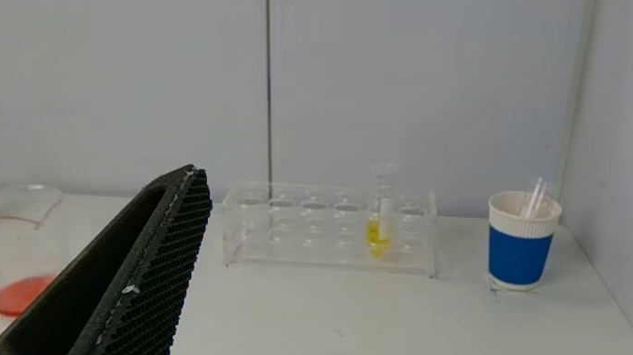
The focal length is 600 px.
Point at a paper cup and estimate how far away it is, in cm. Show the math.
Pixel: (519, 235)
Opposite edges: (489, 240), (551, 241)
Size in the image = √((551 - 489)² + (241 - 240)²) = 62 px
Actual size ≈ 6.4 cm
Depth = focal length × actual size / size in the image = 600 × 6.4 / 62 = 61.9 cm
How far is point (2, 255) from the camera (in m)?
0.526
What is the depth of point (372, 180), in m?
0.829
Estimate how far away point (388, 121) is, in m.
0.801
